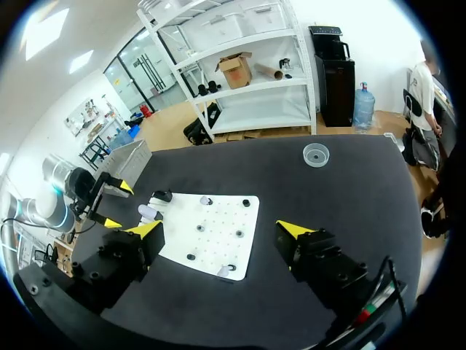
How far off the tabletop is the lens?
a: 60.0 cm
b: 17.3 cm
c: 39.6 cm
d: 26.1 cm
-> d
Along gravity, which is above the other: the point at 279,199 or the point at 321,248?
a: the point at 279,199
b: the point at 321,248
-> b
